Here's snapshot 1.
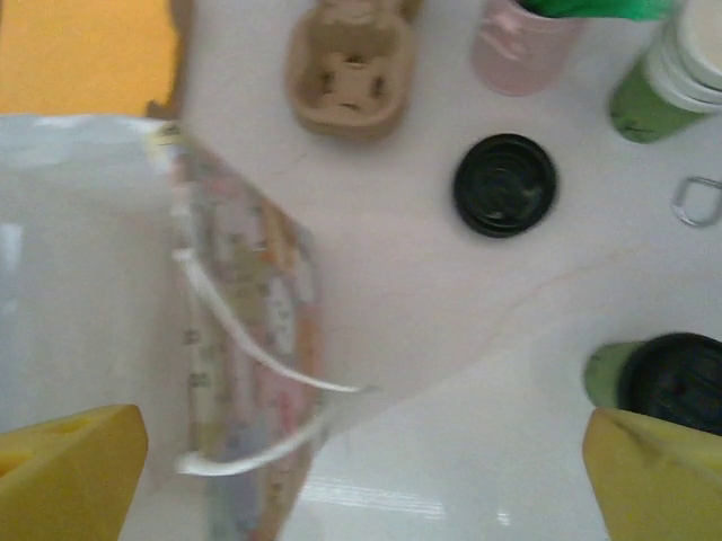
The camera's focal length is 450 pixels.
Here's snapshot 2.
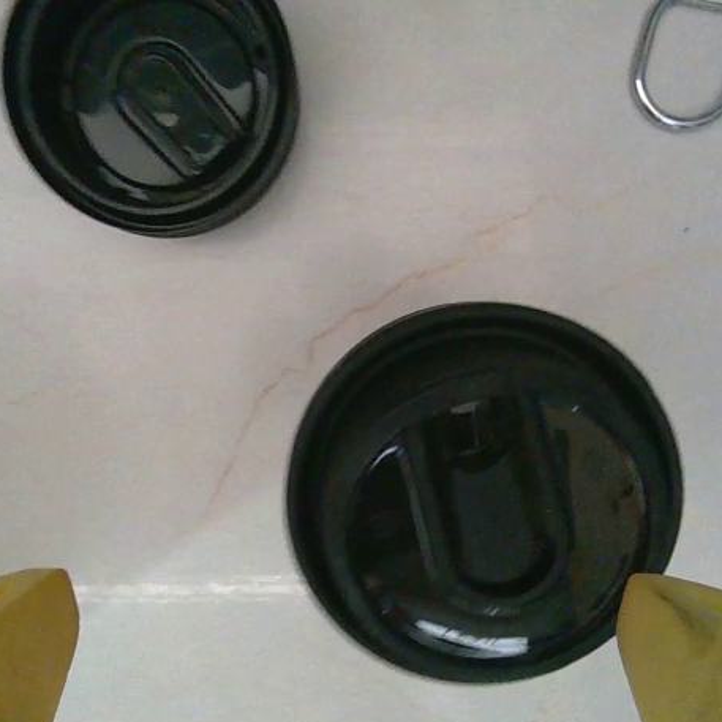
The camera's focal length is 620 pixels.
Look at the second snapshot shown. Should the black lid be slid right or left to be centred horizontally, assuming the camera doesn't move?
right
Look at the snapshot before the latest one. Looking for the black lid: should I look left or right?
right
